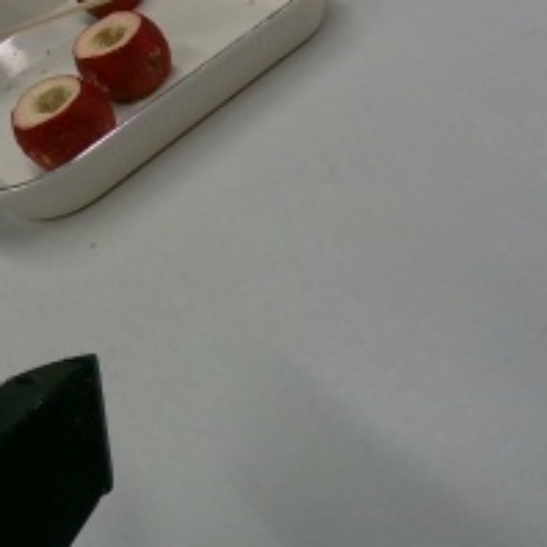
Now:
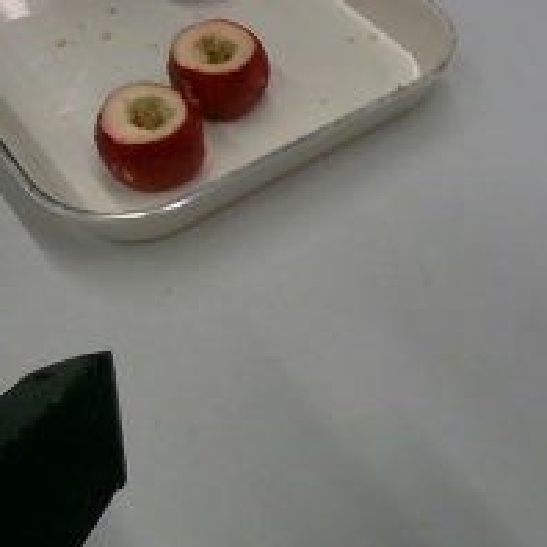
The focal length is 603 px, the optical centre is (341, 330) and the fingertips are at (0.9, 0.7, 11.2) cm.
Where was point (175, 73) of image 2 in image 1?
[81, 67]
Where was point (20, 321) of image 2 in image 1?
out of view
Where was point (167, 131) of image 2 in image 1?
[64, 106]
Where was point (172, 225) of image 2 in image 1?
[92, 191]
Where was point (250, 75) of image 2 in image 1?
[141, 47]
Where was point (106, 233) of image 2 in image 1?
[35, 213]
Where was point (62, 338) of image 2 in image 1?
[8, 309]
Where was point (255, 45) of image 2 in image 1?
[141, 21]
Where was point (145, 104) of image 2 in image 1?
[50, 95]
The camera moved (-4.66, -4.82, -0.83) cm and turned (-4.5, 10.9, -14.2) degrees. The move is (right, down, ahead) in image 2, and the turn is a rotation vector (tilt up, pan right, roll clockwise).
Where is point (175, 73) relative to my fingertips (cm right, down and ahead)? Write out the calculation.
Match in image 1: (81, 67)
Lens distortion: small
Corrected for the turn = (81, 67) rotated by (4.5, -10.9, 14.2) degrees = (10, -102)
Disparity in y = -102 - 73 = -175 px
Pixels from centre = -102 - 330 = -432 px
Depth = (focal length * move down - pixels from centre * move ahead) / disparity = (603 * (-4.82) - (-432) * (-0.83)) / (-175) = (-2906.46 - 358.56) / (-175) = -3265.02 / (-175) = 18.7 cm
Right of the camera = (x - centre x) * depth / focal length = (175 - 341) * 18.7 / 603 = -5.1 cm
Down from the camera = (y - centre y) * depth / focal length = (73 - 330) * 18.7 / 603 = -8.0 cm
From the fingertips = (right, down, depth) - fingertips = (-5.1, -8.0, 18.7) - (0.9, 0.7, 11.2) = (-6.0, -8.7, 7.5) cm
Is that point where the fingertips would close? no
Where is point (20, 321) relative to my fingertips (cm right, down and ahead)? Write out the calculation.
Match in image 1: out of view, so can't triangulate
Estimated depth ≈ 15.7 cm
Right of the camera = (x - centre x) * depth / focal length = (20 - 341) * 15.7 / 603 = -8.4 cm
Down from the camera = (y - centre y) * depth / focal length = (321 - 330) * 15.7 / 603 = -0.2 cm
From the fingertips = (right, down, depth) - fingertips = (-8.4, -0.2, 15.7) - (0.9, 0.7, 11.2) = (-9.3, -0.9, 4.5) cm
Is that point where the fingertips would close? no
